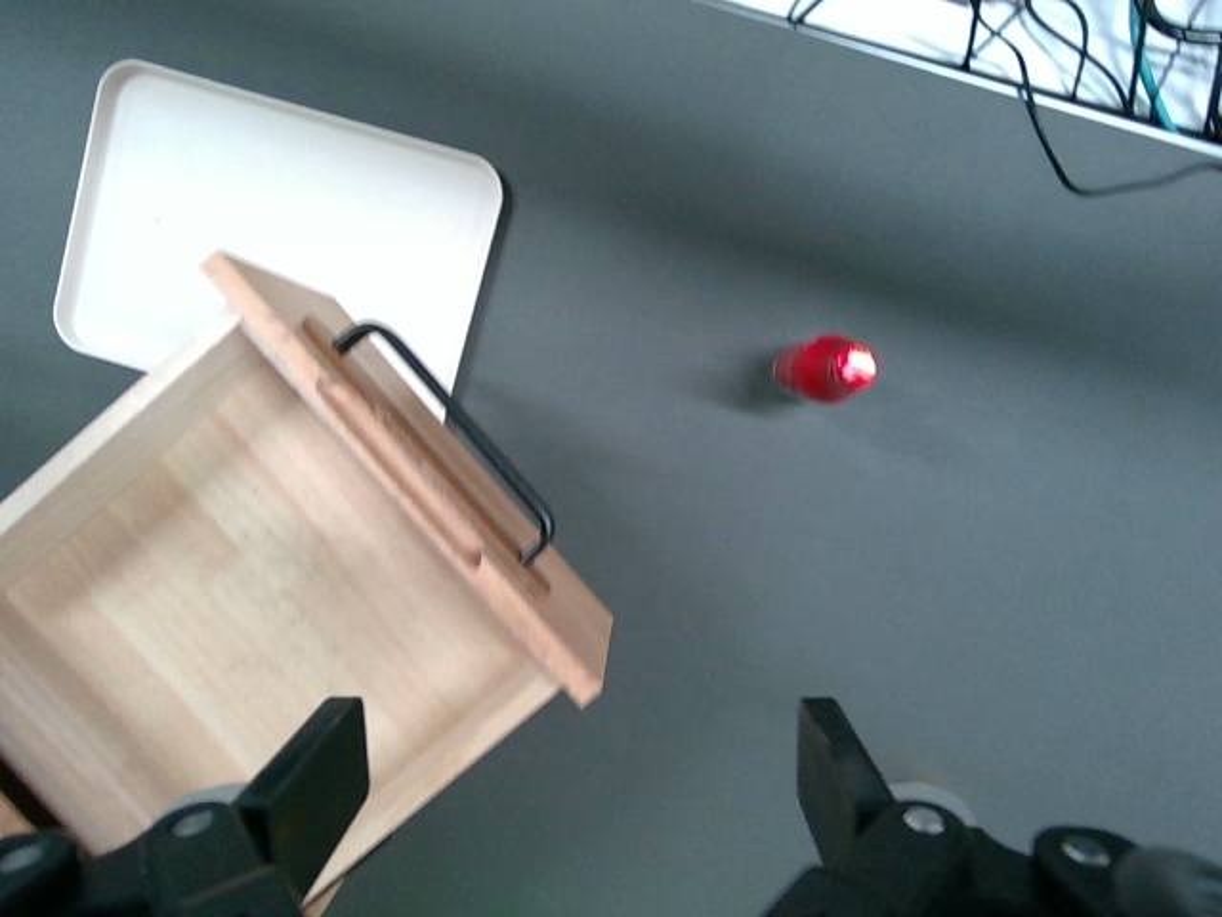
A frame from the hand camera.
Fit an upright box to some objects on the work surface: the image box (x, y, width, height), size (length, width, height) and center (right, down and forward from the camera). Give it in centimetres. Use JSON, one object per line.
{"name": "small red bottle", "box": [773, 334, 105, 69], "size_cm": [4.5, 3.8, 19.3], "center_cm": [15.8, -6.9, 57.3]}

